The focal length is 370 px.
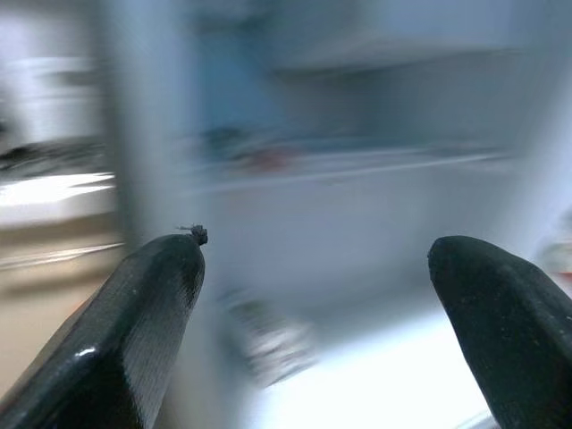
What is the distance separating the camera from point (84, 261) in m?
0.546

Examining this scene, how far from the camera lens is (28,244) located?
1.682 feet

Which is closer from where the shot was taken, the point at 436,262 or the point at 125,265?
the point at 125,265

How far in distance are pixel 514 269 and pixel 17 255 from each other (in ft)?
2.021

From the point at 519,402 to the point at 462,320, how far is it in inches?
0.85

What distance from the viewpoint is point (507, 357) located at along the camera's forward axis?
0.069m

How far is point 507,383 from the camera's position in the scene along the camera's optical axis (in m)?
0.070

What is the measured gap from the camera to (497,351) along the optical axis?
72 millimetres

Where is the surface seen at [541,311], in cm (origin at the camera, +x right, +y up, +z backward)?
(4.4, -1.7, -6.2)

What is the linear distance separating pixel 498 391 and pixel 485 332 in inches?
0.46

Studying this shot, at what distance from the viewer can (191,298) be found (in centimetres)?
9.5

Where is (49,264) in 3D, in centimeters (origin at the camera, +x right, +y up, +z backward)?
(-35.3, -7.6, -52.6)

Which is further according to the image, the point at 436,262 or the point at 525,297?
the point at 436,262

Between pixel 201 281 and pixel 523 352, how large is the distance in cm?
7.7

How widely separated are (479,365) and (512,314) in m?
0.018

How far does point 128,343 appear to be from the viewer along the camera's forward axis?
60 millimetres

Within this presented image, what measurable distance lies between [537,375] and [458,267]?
30 mm

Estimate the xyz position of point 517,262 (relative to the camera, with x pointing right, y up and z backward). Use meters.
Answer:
(0.048, -0.011, -0.076)

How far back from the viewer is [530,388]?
0.210 ft

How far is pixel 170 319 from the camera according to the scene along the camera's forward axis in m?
0.078

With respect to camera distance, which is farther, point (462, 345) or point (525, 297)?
point (462, 345)
